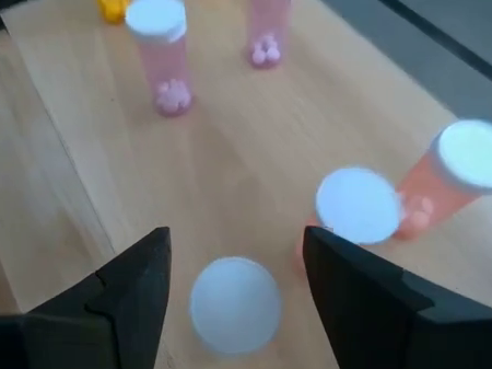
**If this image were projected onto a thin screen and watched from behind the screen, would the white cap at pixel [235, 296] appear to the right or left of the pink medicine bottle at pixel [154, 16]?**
left

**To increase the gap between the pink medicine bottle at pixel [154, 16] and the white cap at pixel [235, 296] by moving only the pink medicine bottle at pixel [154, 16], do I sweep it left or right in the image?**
left

